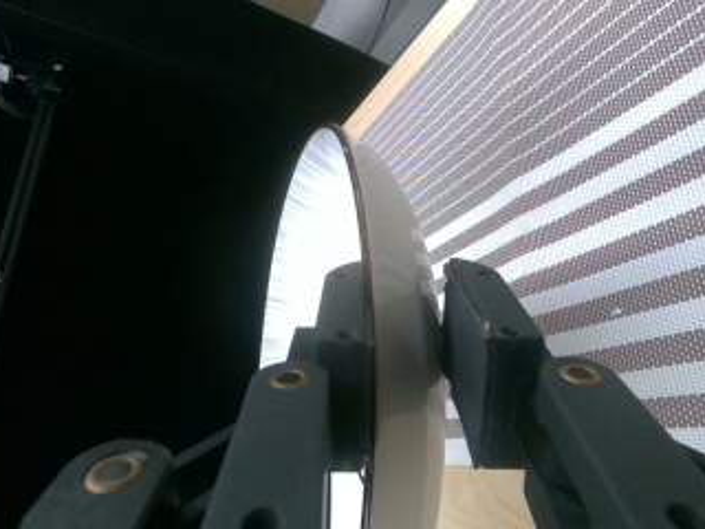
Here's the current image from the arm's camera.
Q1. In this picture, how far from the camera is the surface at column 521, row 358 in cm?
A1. 7.4 centimetres

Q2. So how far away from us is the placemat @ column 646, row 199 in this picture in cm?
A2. 20.0 centimetres

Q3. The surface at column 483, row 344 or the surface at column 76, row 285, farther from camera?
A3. the surface at column 76, row 285

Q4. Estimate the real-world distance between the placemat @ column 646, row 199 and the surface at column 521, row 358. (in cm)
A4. 16.5 centimetres

